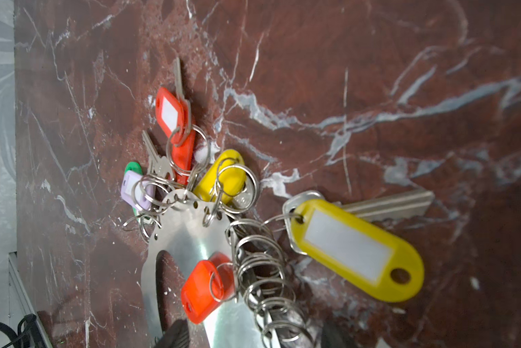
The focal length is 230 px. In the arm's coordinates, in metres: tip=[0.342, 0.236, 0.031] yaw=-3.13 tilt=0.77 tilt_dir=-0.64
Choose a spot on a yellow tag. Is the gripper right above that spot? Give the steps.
Yellow tag: at (373, 259)
Spot straight below the gripper: (268, 315)
Gap right in the image ≈ 0.042 m
Gap up in the image ≈ 0.031 m
Image right, in the arm's axes = (cos(yaw), sin(yaw)) = (cos(-3.13), sin(-3.13)) = (-1.000, -0.012)
Image up, in the arm's axes = (-sin(yaw), cos(yaw)) = (0.012, -1.000)
Move = gap right × image right + gap up × image up = 0.042 × (-1.000, -0.012) + 0.031 × (0.012, -1.000) = (-0.042, -0.032) m
Target = tip + move = (0.342, 0.236) + (-0.042, -0.032) = (0.300, 0.204) m
Length of the move = √((-0.042)² + (-0.032)²) = 0.053 m
Lined up (within 0.02 m)? 0.053 ≥ 0.02, so no
